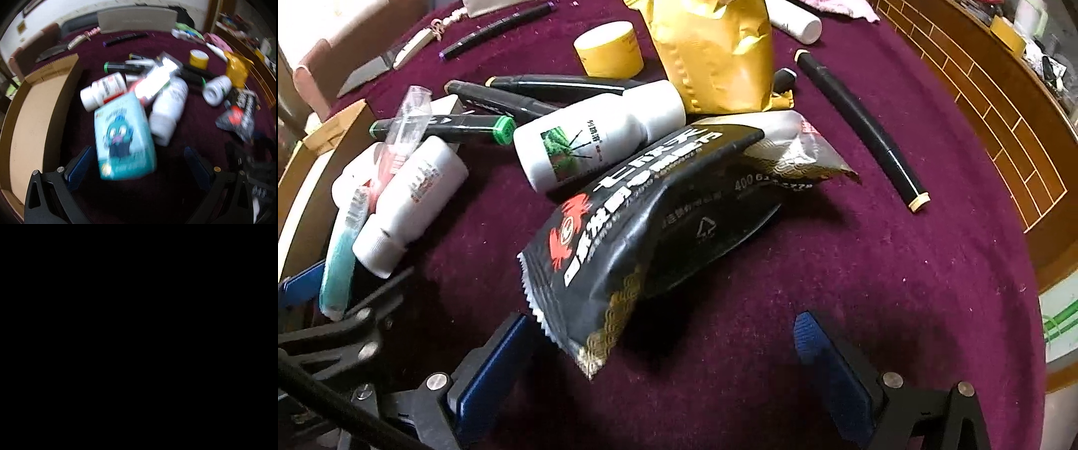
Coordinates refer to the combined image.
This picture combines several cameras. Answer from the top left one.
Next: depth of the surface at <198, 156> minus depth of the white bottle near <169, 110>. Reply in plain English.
My estimate is -2.3 cm.
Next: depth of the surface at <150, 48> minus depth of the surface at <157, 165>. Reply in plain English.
My estimate is 11.5 cm.
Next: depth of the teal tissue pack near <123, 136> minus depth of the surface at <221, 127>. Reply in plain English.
My estimate is -3.3 cm.
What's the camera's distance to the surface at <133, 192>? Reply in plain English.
I'd estimate 8.9 cm.
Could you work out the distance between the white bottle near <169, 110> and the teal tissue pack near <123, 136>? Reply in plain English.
About 5.1 cm apart.
